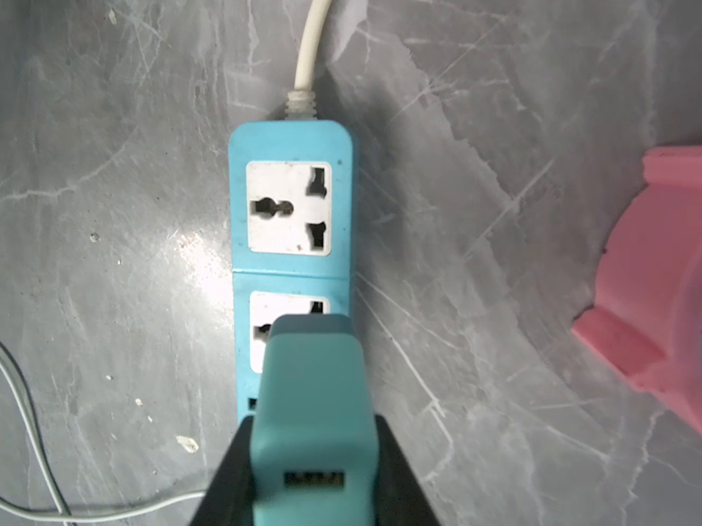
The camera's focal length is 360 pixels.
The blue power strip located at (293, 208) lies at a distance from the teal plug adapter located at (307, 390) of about 72 mm.
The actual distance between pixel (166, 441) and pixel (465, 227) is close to 194 mm.
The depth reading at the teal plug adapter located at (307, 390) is 84 mm.
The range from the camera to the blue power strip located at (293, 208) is 137 mm.
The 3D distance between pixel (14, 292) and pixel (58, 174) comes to 75 mm.
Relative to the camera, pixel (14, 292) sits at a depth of 186 mm.
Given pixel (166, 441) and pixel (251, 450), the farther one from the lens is pixel (166, 441).
